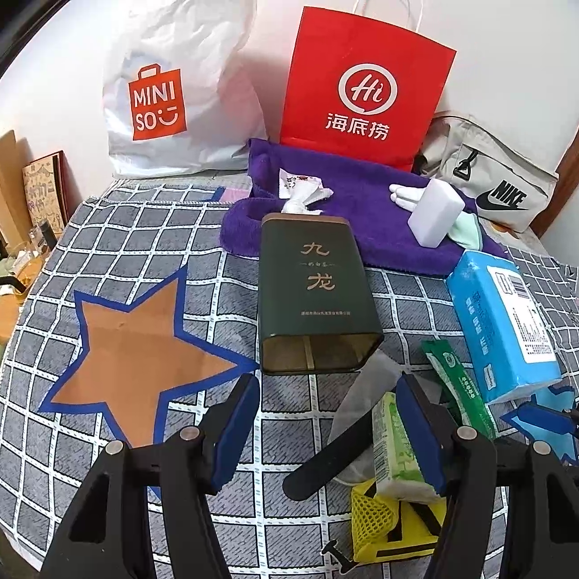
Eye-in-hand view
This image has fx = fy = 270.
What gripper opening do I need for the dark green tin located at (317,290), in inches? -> About 3.0 in across.
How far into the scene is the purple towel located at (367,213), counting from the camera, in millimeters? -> The camera is 348 mm from the purple towel located at (367,213).
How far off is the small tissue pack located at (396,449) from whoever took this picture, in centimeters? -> That's 14.7 cm.
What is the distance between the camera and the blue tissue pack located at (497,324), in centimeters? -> The camera is 21.5 cm from the blue tissue pack located at (497,324).
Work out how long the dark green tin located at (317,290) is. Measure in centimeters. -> It's 13.0 cm long.
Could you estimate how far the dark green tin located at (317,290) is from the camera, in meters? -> Its depth is about 0.178 m.
